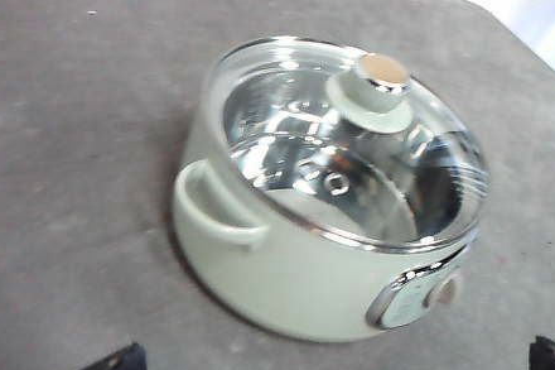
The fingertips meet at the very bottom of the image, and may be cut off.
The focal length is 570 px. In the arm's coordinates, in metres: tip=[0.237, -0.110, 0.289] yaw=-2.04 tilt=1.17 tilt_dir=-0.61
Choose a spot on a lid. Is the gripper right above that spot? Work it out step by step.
Lid: pixel (344, 178)
Going straight down, the gripper lands: below the picture
Gap right in the picture ≈ 0.078 m
Gap up in the picture ≈ 0.360 m
Picture right, in the arm's axes = (cos(yaw), sin(yaw)) = (cos(-2.04), sin(-2.04)) = (-0.452, -0.892)
Picture up, in the arm's axes = (-sin(yaw), cos(yaw)) = (0.892, -0.452)
Move = gap right * picture right + gap up * picture up = 0.078 * (-0.452, -0.892) + 0.360 * (0.892, -0.452) = (0.286, -0.232) m
Goal = tip + move = (0.237, -0.110) + (0.286, -0.232) = (0.523, -0.342) m
Distance to move = sqrt(0.286^2 + (-0.232)^2) = 0.368 m
Lined up (within 0.02 m)? 0.368 >= 0.02, so no
